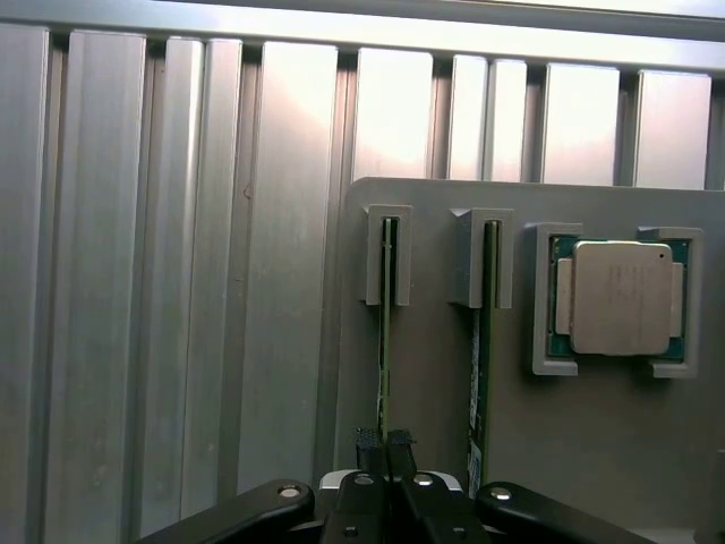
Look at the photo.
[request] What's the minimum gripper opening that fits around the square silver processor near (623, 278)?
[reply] 38 millimetres
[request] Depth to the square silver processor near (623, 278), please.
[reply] 166 millimetres
